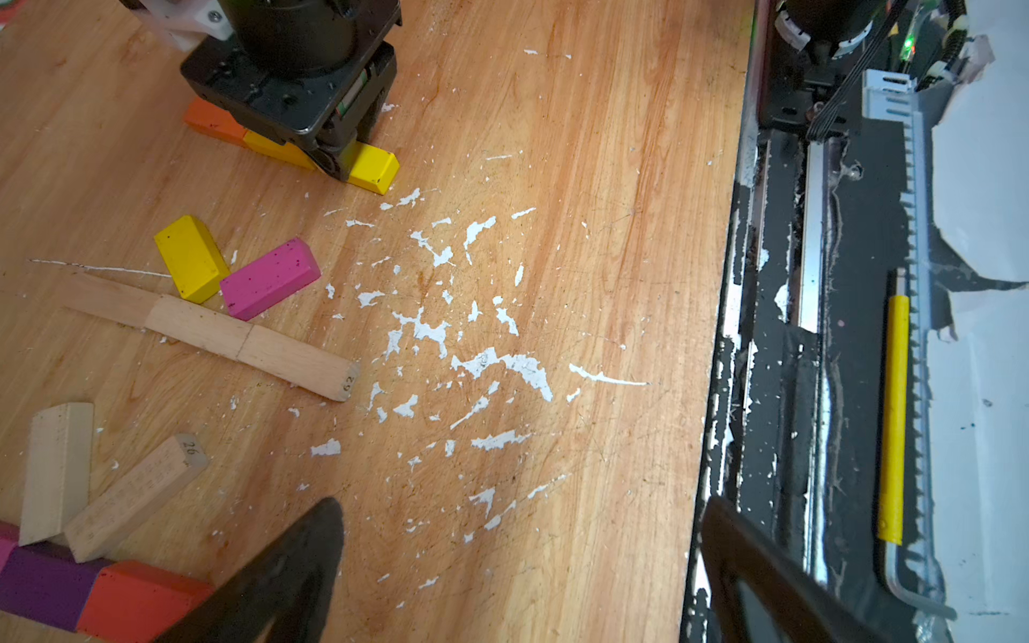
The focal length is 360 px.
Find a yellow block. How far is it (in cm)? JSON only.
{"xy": [194, 262], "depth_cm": 26.0}
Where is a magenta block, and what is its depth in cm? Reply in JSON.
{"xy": [284, 271], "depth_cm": 25.3}
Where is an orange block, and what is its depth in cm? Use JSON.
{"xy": [141, 597], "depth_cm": 20.1}
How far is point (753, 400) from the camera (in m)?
0.231
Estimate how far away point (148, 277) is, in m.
0.274
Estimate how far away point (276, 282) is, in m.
0.251
